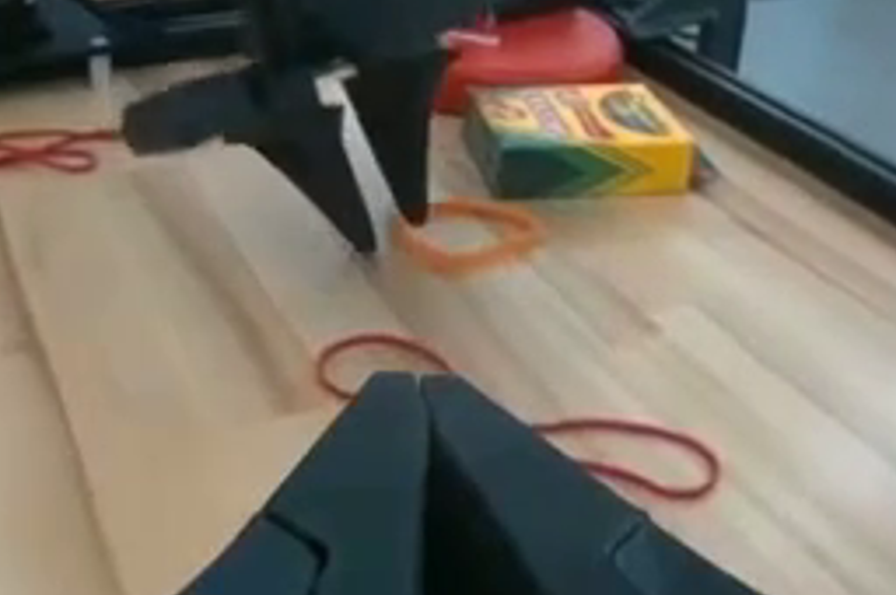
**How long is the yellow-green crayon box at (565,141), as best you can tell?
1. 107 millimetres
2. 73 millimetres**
1

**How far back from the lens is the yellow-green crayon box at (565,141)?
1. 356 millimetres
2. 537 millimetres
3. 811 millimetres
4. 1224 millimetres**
2

